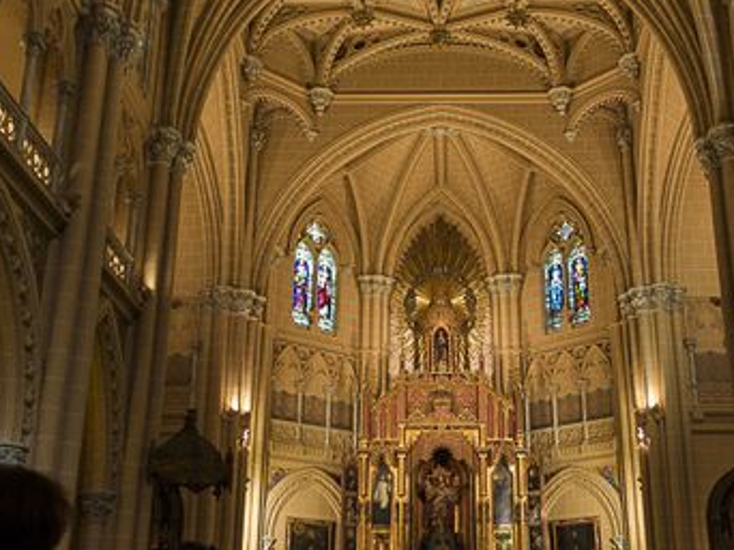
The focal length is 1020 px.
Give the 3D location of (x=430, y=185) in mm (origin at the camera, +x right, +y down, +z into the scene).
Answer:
(2147, -2995, 34302)

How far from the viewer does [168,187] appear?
2027cm

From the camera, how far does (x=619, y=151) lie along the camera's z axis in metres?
29.9

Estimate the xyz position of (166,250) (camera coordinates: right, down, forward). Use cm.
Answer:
(-381, -46, 1967)

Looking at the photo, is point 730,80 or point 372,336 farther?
point 372,336

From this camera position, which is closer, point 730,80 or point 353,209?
point 730,80

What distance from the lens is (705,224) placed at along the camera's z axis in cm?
2748

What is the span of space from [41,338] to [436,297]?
2189 cm

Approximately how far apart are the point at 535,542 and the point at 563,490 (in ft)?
6.07

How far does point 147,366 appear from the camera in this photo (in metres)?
18.6

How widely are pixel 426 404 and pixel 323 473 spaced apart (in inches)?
148

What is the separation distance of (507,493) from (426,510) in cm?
249

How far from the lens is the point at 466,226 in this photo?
34.5 m

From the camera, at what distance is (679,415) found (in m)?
25.1

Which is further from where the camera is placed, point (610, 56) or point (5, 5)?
point (610, 56)

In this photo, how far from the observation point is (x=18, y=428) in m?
13.6

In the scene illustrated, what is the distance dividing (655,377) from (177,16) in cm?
1499

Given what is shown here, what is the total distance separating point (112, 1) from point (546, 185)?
63.4 ft

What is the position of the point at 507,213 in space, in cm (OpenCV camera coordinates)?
(472, -205, 3395)

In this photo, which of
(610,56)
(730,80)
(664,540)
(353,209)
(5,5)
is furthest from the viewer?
(353,209)

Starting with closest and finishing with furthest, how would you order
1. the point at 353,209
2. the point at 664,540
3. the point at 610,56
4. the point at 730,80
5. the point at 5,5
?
the point at 5,5, the point at 730,80, the point at 664,540, the point at 610,56, the point at 353,209

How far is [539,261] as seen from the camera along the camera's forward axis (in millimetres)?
33675

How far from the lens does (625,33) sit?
88.6ft
